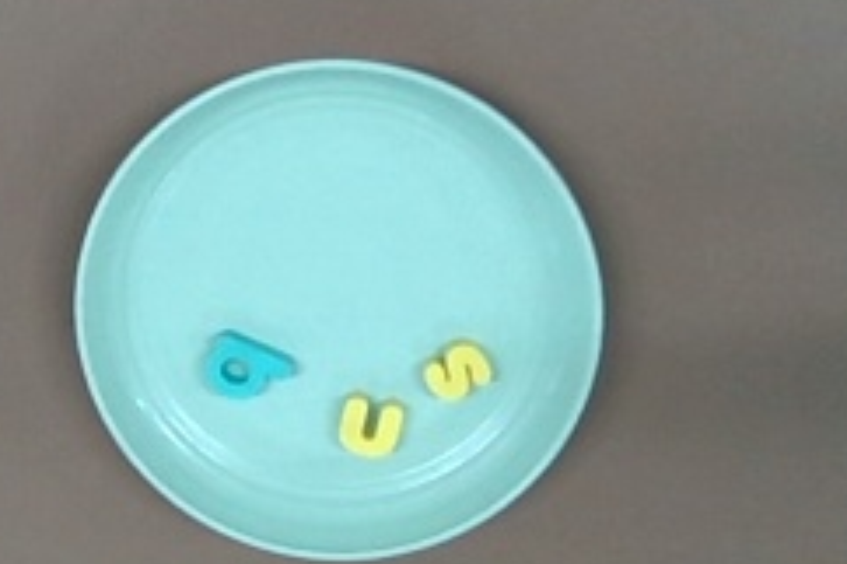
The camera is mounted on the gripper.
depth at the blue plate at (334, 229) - 53 centimeters
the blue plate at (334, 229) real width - 20 centimeters
